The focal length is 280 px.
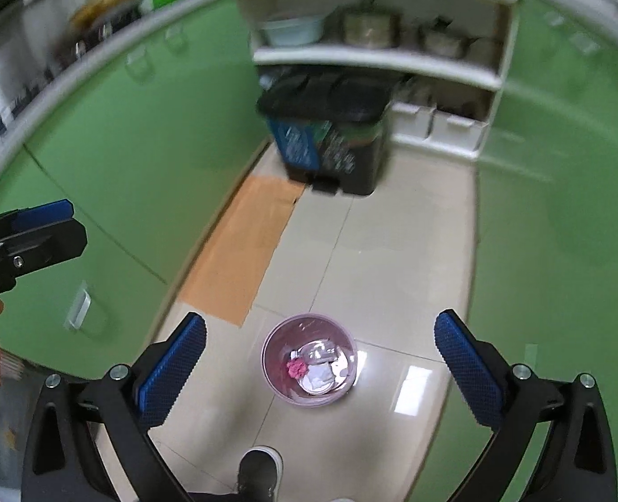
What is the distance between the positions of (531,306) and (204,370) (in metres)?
0.860

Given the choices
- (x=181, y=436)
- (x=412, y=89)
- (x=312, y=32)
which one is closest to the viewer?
(x=181, y=436)

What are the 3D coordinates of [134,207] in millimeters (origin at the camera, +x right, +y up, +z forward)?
(-479, 111, 635)

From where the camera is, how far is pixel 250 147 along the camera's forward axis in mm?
1091

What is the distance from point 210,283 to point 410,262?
677 mm

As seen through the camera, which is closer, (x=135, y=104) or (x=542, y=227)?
(x=542, y=227)

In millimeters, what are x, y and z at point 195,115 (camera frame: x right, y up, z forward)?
(-361, 423, 737)

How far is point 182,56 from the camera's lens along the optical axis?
58.0 centimetres

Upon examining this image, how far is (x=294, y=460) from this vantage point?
597 mm

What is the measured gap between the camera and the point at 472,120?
79.6 centimetres

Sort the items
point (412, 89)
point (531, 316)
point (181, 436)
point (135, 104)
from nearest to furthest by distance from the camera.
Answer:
point (531, 316), point (135, 104), point (181, 436), point (412, 89)

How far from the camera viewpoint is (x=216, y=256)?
3.163ft

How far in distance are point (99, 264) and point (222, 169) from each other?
57.6 cm

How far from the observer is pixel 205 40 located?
0.624 m

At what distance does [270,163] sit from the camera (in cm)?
115.8

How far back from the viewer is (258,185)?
1103 mm

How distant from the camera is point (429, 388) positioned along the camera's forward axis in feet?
2.104

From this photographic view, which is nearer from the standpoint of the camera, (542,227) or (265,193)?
(542,227)

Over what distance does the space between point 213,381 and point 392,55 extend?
1234mm

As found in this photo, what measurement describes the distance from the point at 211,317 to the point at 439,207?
0.886 meters

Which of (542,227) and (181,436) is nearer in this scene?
(542,227)

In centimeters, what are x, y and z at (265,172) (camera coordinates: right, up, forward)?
(-18.9, 33.4, 113.5)

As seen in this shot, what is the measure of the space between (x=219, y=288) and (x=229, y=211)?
327 millimetres
